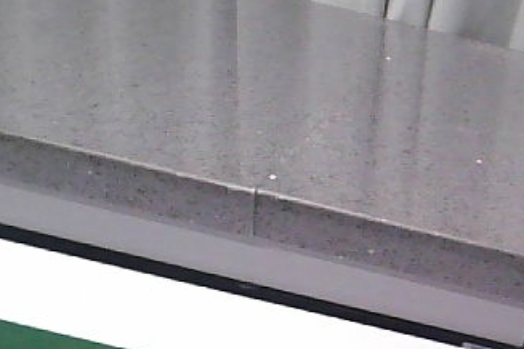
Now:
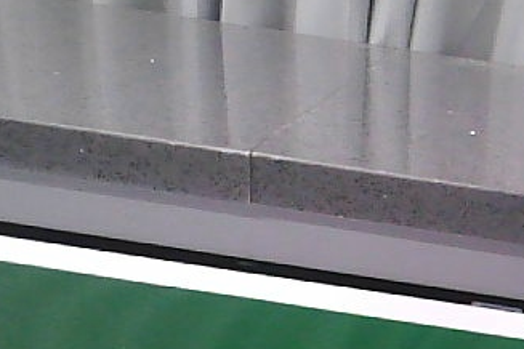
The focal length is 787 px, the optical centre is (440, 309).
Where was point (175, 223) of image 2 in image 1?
[179, 244]
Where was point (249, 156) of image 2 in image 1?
[254, 193]
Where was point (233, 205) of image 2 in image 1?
[236, 236]
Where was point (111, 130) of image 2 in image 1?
[120, 154]
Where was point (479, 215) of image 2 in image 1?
[476, 269]
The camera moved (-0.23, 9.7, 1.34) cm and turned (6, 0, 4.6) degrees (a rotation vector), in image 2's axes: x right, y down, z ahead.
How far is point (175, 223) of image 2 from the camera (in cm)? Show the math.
In image 1: (179, 244)
Lens distortion: small
With the camera's turn undone = (179, 244) rotated by (-6, 0, -4.6) degrees = (178, 348)
Parallax in y = 348 − 223 = 125 px
Pixels from centre = 348 − 309 = 39 px
Depth = (focal length × move down − pixels from centre × move ahead) ÷ parallax = (787 × 9.7 − 39 × 1.34) ÷ 125 = (7633.9 − 52.26) ÷ 125 = 7581.64 ÷ 125 = 60.7 cm
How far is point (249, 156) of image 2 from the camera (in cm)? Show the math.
In image 1: (254, 193)
Lens distortion: small
With the camera's turn undone = (254, 193) rotated by (-6, 0, -4.6) degrees = (250, 291)
Parallax in y = 291 − 156 = 135 px
Pixels from centre = 291 − 309 = -18 px
Depth = (focal length × move down − pixels from centre × move ahead) ÷ parallax = (787 × 9.7 − (-18) × 1.34) ÷ 135 = (7633.9 − (-24.12)) ÷ 135 = 7658.02 ÷ 135 = 56.7 cm
